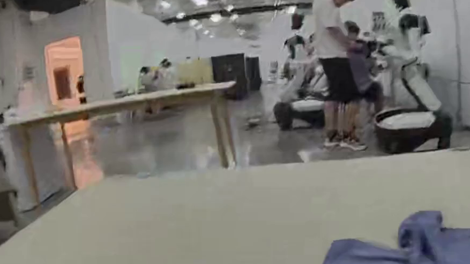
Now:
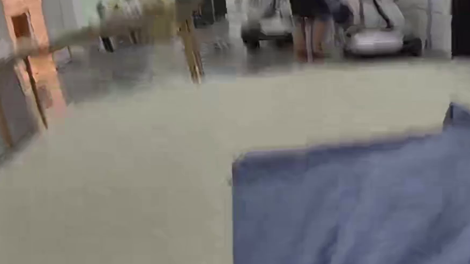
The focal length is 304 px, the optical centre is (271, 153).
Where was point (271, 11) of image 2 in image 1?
[304, 87]
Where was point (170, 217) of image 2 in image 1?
out of view
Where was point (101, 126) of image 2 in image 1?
[123, 210]
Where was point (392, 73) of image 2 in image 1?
[423, 164]
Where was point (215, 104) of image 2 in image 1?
[239, 199]
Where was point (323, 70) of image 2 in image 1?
[353, 162]
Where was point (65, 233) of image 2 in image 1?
out of view
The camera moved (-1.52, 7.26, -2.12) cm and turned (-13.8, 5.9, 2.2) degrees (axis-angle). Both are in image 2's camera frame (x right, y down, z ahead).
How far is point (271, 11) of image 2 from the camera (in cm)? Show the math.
Same point in image 1: (304, 87)
Lens distortion: too large to triangulate
Depth by eye ≈ 368.0 cm
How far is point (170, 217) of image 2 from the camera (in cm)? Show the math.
Same point in image 1: out of view, so can't triangulate
Depth by eye ≈ 44.8 cm
